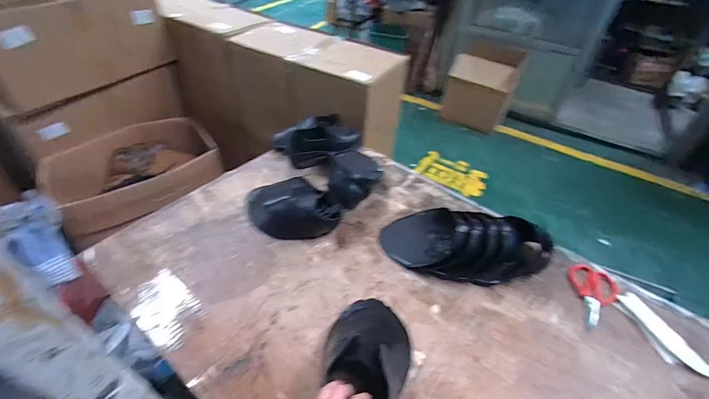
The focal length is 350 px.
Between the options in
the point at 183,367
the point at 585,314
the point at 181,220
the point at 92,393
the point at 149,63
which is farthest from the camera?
the point at 149,63

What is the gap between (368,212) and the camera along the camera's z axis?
3.125ft

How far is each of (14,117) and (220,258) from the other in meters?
1.037

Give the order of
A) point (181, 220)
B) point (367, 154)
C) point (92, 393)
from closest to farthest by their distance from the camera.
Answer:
1. point (92, 393)
2. point (181, 220)
3. point (367, 154)

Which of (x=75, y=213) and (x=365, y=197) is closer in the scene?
(x=365, y=197)

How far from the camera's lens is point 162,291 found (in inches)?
29.35

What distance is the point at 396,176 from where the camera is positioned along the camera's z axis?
1072mm

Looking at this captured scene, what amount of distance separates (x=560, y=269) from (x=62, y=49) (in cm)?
173.0

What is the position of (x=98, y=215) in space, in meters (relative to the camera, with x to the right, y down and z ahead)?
(-0.906, 0.056, 1.234)

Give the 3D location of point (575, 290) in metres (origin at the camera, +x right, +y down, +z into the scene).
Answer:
(0.521, 0.215, 0.821)

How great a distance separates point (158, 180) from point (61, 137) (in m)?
0.417

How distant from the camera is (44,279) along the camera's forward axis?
1.615 feet

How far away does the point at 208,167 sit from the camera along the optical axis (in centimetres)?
147.0

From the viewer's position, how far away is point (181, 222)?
89.1 centimetres

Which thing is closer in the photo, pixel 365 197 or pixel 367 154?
pixel 365 197

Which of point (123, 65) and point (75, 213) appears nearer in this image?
point (75, 213)

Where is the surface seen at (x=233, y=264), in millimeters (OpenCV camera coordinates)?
(-285, 154, 822)

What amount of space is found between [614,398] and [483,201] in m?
1.704

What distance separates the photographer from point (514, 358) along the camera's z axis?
68.8 cm

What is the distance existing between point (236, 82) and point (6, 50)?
28.16 inches

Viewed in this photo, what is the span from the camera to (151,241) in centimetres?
84.4

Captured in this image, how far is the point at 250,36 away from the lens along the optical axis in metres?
1.377

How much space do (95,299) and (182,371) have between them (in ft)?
0.839
